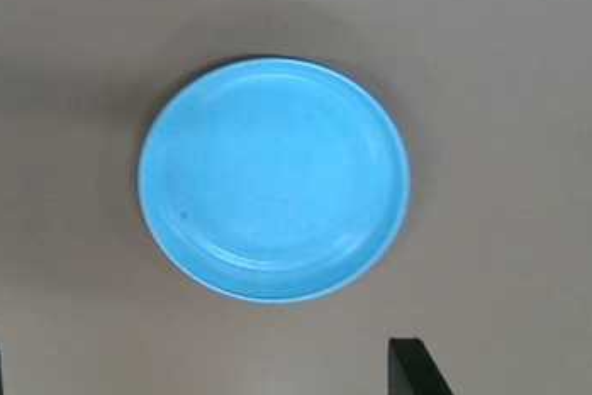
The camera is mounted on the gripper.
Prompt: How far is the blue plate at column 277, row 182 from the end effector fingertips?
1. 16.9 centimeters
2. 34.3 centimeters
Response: 2

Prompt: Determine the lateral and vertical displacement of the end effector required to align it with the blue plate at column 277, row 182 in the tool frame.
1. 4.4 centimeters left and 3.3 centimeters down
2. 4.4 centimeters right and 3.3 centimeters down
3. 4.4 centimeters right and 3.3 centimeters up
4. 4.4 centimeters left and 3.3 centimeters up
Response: 2

